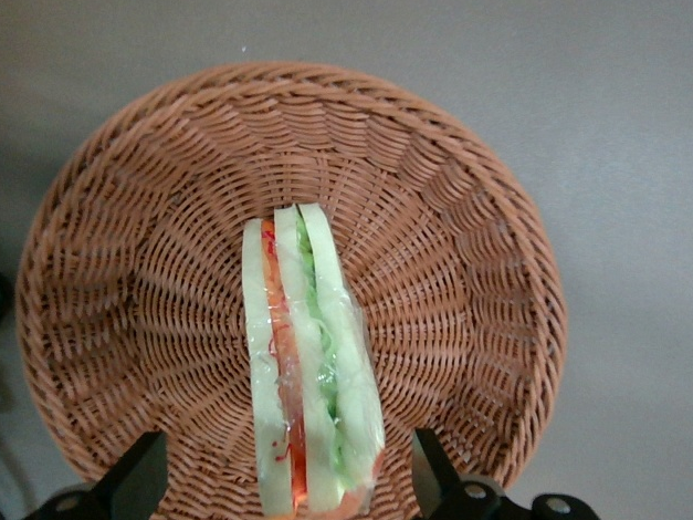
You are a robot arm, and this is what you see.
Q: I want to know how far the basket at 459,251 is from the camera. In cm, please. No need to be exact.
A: 25 cm.
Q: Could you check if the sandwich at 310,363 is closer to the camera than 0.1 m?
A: Nope.
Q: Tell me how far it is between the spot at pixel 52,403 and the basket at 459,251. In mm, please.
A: 247 mm.
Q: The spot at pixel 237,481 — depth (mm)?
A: 284 mm.
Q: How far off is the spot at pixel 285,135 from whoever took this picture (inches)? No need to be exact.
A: 9 in.
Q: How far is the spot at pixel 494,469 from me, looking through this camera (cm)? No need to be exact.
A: 24 cm.
